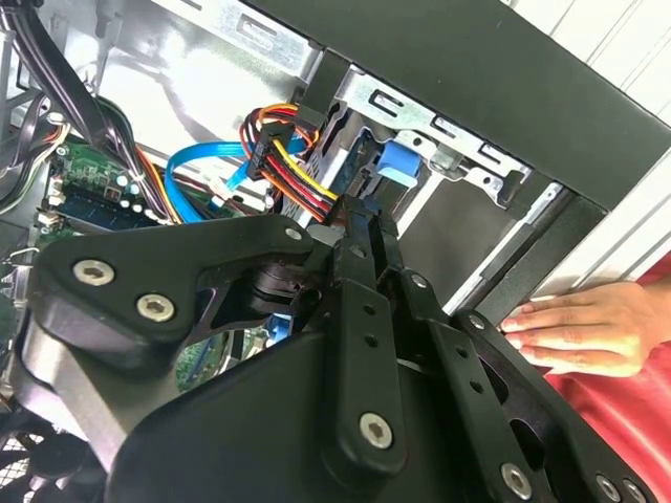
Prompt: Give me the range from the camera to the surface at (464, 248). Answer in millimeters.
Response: It's 222 millimeters away.

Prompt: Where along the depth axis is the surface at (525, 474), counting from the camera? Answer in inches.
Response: 2.6 inches.

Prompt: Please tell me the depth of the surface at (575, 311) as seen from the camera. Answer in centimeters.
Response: 39.2 centimeters.

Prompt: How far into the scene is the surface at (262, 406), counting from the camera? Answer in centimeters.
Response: 6.6 centimeters or so.

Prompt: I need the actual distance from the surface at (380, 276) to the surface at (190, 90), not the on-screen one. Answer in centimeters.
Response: Close to 23.2 centimeters.

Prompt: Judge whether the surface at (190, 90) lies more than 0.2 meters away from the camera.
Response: Yes

